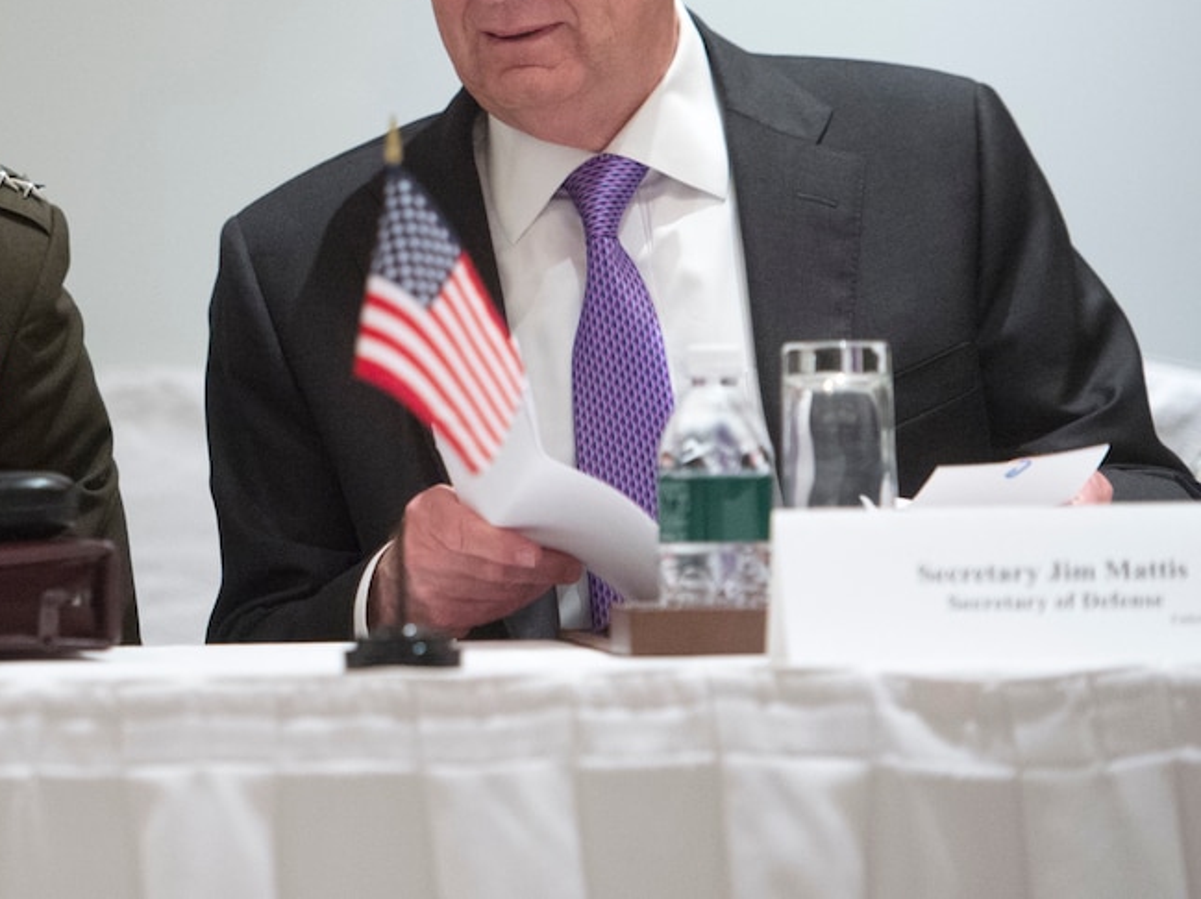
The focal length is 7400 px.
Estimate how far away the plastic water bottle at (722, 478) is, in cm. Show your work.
Opposite edges: (715, 348), (715, 609)
Physical span ≈ 17.4 cm
Span in pixels = 609 - 348 = 261 px
Depth = focal length · physical span / span in pixels = 7400 · 17.4 / 261 = 493.3 cm
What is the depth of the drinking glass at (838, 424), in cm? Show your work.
Opposite edges: (838, 340), (838, 508)
Physical span ≈ 11.5 cm
Span in pixels = 508 - 340 = 168 px
Depth = focal length · physical span / span in pixels = 7400 · 11.5 / 168 = 506.5 cm
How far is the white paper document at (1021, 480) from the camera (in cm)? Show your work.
Opposite edges: (913, 498), (1097, 473)
Physical span ≈ 12.4 cm
Span in pixels = √((1097 - 913)² + (498 - 473)²) = 186 px
Depth = focal length · physical span / span in pixels = 7400 · 12.4 / 186 = 493.3 cm
